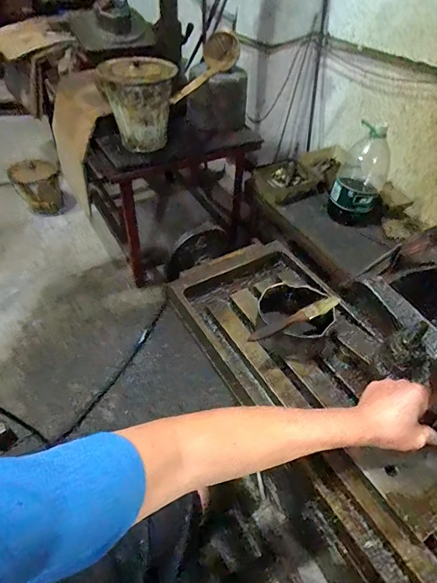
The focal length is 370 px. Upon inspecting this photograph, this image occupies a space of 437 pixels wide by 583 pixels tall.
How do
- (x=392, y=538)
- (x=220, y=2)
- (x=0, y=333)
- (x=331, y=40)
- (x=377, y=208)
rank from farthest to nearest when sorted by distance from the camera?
1. (x=220, y=2)
2. (x=331, y=40)
3. (x=0, y=333)
4. (x=377, y=208)
5. (x=392, y=538)

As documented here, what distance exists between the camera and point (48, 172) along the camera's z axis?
1.942 meters

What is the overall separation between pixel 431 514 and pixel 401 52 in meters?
1.696

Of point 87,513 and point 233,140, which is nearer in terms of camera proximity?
point 87,513

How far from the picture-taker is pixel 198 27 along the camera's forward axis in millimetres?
1757

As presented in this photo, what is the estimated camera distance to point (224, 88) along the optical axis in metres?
1.408

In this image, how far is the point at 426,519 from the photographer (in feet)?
1.286

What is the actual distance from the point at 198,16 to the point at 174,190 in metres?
0.913

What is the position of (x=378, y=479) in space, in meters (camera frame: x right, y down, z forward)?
(0.180, 0.211, 0.418)

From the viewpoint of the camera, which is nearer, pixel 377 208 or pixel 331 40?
pixel 377 208

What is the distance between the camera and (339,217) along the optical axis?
4.775 feet

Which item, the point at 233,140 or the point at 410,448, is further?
the point at 233,140

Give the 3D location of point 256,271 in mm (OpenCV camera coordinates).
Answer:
(71, -37, 690)

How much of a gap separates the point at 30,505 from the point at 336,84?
2.108 m

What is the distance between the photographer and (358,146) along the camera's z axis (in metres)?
1.349

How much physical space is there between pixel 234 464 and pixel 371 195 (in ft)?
4.300

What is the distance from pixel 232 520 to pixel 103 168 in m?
1.724

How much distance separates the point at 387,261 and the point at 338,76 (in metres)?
1.490

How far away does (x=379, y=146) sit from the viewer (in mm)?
1281

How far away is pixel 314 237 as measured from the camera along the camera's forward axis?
150.5cm

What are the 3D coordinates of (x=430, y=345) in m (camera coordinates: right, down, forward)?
(0.247, 0.063, 0.433)

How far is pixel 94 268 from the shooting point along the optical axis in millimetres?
1825

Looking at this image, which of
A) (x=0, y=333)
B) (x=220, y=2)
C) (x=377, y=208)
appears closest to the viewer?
(x=377, y=208)
